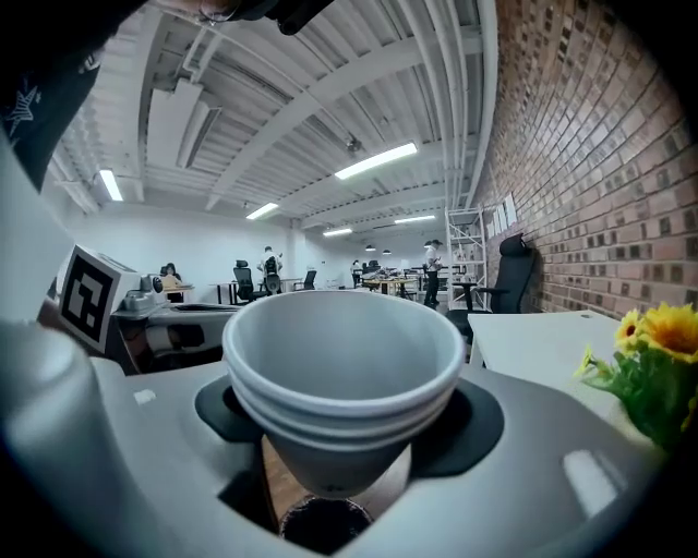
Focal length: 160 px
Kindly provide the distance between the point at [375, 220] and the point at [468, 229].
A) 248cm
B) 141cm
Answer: A)
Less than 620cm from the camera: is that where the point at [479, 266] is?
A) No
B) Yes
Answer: B)
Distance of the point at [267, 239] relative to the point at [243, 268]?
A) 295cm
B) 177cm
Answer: B)
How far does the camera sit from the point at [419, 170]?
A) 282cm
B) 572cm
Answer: A)
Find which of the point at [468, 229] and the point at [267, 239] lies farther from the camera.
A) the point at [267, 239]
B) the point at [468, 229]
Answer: A)
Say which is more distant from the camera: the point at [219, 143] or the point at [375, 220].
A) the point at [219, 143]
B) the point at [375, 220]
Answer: B)
